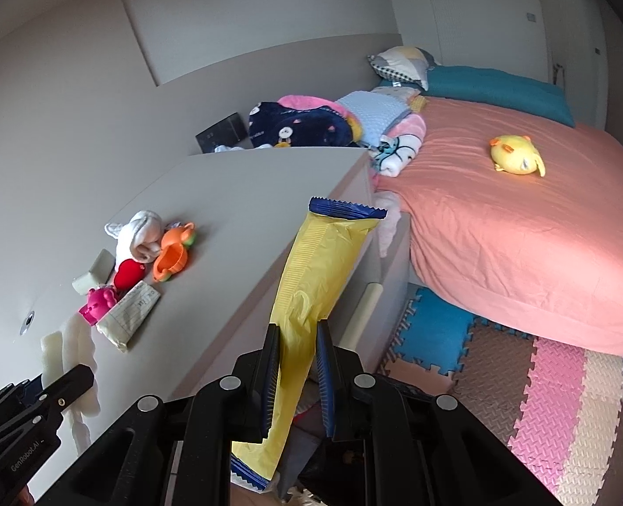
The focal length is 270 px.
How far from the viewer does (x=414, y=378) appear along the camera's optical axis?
2.641 ft

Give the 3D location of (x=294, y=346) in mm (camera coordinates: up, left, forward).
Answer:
(-40, 7, 110)

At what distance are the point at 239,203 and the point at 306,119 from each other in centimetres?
39.2

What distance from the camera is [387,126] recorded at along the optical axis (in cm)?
86.0

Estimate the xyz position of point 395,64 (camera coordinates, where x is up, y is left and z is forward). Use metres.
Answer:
(1.210, -0.551, 1.360)

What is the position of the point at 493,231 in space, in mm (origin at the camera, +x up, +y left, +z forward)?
(65, -503, 621)

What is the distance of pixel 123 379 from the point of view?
188 millimetres

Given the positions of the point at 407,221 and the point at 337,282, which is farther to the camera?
the point at 407,221

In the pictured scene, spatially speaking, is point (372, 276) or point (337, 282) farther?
point (372, 276)

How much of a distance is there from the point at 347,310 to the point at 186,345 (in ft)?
1.346

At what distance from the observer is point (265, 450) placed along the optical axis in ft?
0.302

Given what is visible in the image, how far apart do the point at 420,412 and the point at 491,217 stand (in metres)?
0.741

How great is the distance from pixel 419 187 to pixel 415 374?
0.614 metres

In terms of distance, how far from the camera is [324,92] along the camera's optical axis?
108.2cm

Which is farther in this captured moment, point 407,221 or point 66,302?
point 407,221

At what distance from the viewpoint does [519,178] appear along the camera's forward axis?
687 millimetres

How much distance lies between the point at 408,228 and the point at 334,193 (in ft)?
1.622

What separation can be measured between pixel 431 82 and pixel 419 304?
1.406 meters

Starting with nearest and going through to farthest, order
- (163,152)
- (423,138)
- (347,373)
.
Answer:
(347,373) → (163,152) → (423,138)

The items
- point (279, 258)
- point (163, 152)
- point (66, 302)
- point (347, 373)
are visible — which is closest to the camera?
point (347, 373)

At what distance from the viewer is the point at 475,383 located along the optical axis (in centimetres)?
70.7

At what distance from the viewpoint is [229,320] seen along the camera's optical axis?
21.8 cm

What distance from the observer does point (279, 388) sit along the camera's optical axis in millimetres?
106
